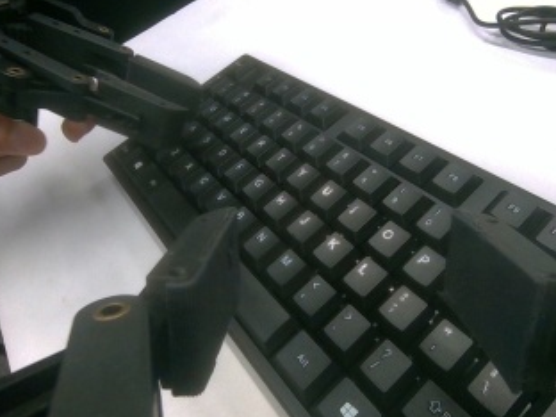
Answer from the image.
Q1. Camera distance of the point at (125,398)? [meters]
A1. Roughly 0.050 m from the viewpoint.

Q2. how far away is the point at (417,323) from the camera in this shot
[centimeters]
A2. Depth: 13.4 cm.

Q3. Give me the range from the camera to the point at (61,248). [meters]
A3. Roughly 0.248 m.

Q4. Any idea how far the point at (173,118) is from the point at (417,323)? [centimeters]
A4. I'd say 14.3 cm.

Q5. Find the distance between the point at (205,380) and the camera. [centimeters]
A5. The point at (205,380) sits about 7.4 cm away.

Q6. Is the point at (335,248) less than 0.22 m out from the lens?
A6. yes

